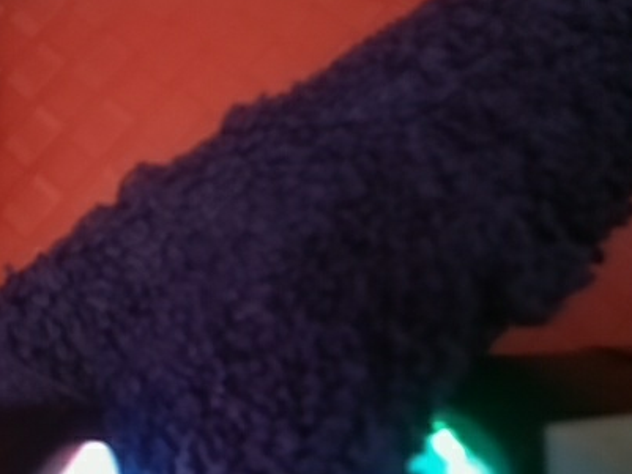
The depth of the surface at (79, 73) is 81 mm.
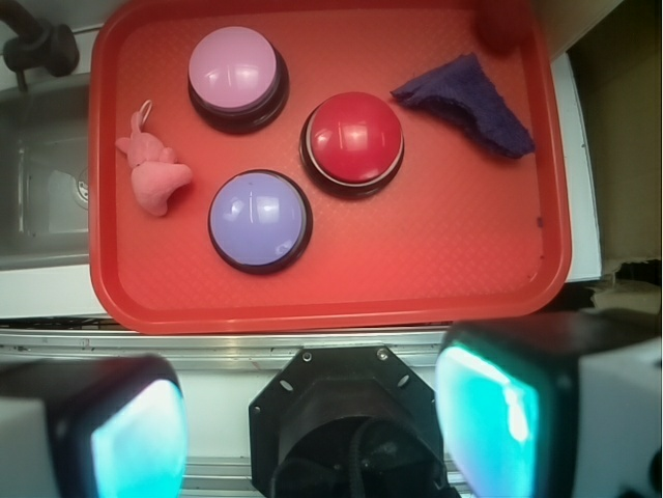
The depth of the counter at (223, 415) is 296 mm.
